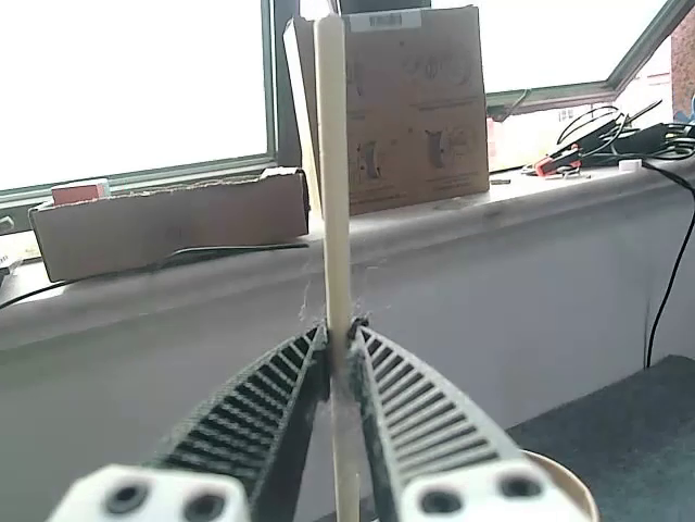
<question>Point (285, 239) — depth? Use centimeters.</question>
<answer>37.8 centimeters</answer>
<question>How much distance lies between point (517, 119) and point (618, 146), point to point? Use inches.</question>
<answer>24.1 inches</answer>
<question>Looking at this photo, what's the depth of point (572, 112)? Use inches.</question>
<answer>46.7 inches</answer>
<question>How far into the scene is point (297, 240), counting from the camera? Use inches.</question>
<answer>15.1 inches</answer>
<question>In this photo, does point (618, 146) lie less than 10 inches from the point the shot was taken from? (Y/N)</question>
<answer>N</answer>
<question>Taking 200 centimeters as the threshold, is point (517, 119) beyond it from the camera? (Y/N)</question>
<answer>N</answer>
